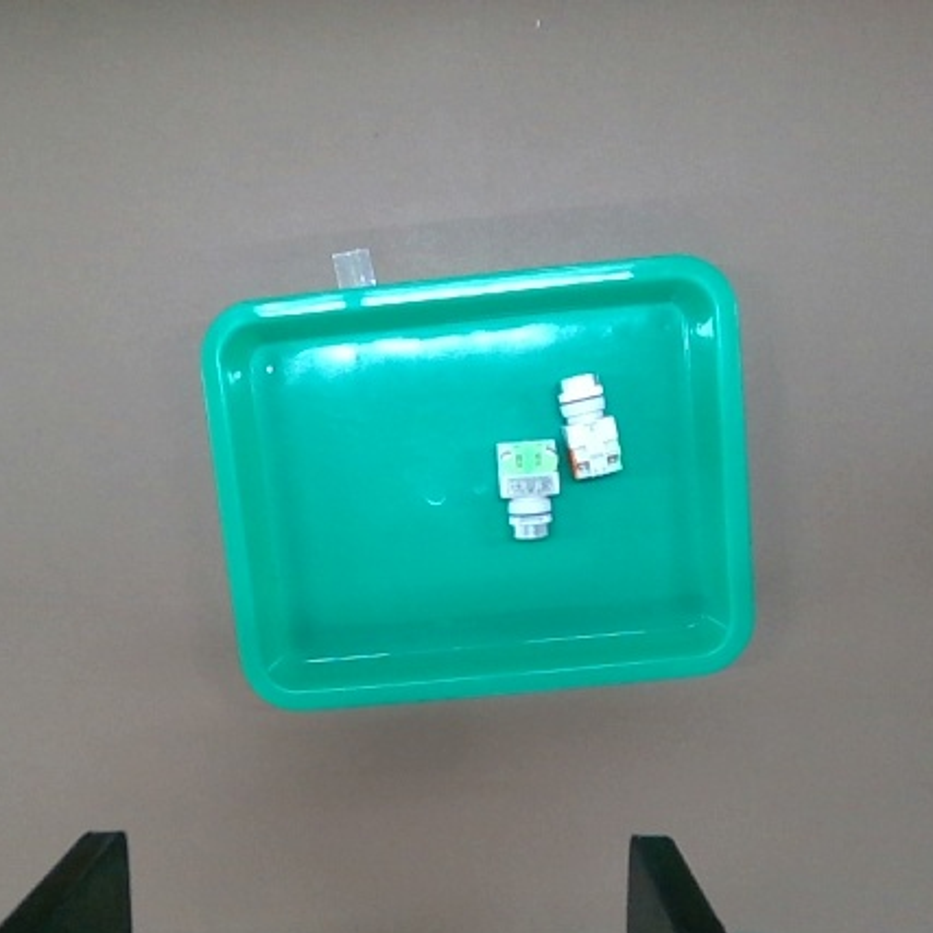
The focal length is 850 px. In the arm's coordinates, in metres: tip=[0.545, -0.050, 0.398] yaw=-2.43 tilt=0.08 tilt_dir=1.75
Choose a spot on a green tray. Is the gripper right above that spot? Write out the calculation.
Green tray: pixel (363, 405)
Where the gripper would land: (444, 530)
Error right in the image ≈ -0.051 m
Error up in the image ≈ 0.083 m
Image right, in the arm's axes = (cos(yaw), sin(yaw)) = (cos(-2.43), sin(-2.43)) = (-0.757, -0.653)
Image up, in the arm's axes = (-sin(yaw), cos(yaw)) = (0.653, -0.757)
Move = error right * image right + error up * image up = -0.051 * (-0.757, -0.653) + 0.083 * (0.653, -0.757) = (0.093, -0.030) m
New position = tip + move = (0.545, -0.050) + (0.093, -0.030) = (0.638, -0.080) m
Distance to move = sqrt(0.093^2 + (-0.030)^2) = 0.098 m
Lined up (within 0.02 m)? 0.098 >= 0.02, so no
